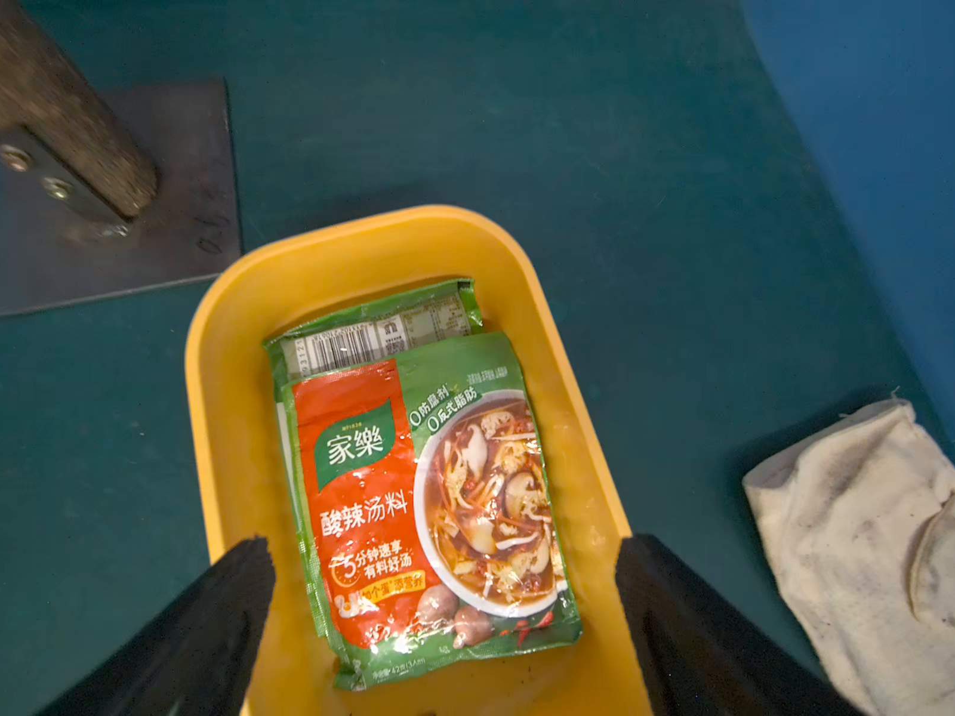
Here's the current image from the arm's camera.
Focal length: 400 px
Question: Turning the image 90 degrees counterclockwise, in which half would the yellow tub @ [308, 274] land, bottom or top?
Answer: bottom

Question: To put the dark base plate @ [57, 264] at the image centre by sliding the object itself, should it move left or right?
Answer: right

